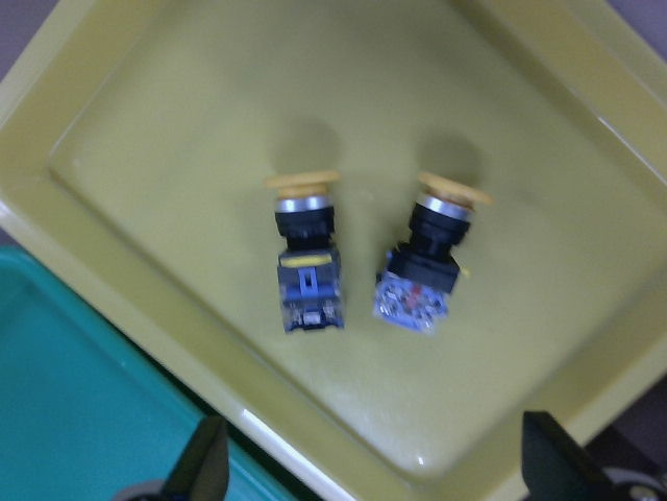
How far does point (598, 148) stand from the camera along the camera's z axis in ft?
0.81

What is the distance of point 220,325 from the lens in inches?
10.60

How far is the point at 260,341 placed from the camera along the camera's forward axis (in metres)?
0.27

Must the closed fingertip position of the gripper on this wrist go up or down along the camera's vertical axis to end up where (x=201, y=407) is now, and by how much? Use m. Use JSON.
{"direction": "down", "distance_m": 0.027}

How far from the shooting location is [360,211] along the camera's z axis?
0.26m

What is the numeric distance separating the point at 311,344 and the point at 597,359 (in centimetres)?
15.0

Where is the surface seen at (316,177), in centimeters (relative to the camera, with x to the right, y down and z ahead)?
(-0.9, -3.5, 23.6)

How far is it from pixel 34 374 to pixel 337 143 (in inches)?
8.66

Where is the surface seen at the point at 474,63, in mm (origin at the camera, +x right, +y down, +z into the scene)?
(70, -94, 243)

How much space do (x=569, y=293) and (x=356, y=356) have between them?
11.9 cm

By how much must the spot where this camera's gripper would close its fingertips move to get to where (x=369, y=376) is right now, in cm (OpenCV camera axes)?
(0.7, 1.2, 11.1)

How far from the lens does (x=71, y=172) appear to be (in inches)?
10.32

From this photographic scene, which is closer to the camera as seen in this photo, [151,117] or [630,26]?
[630,26]

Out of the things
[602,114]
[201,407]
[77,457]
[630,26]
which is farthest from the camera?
[77,457]

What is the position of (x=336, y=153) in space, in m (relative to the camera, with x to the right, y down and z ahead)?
(0.000, -0.051, 0.254)

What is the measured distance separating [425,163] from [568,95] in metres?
0.08

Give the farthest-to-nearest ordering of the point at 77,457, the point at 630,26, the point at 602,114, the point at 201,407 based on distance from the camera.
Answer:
the point at 77,457
the point at 201,407
the point at 602,114
the point at 630,26

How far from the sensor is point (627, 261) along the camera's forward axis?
253mm

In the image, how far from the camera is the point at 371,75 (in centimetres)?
24.7

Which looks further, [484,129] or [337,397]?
[337,397]

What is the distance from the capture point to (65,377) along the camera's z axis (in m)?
0.28

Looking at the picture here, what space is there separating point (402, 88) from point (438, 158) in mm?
40

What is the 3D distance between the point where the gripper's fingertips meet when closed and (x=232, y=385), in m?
0.11

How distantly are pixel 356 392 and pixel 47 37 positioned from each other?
23.7cm

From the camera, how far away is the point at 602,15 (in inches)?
8.46

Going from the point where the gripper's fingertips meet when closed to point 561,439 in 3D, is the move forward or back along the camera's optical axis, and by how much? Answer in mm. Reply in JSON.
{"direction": "back", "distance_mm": 35}

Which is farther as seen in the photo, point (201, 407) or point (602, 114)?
point (201, 407)
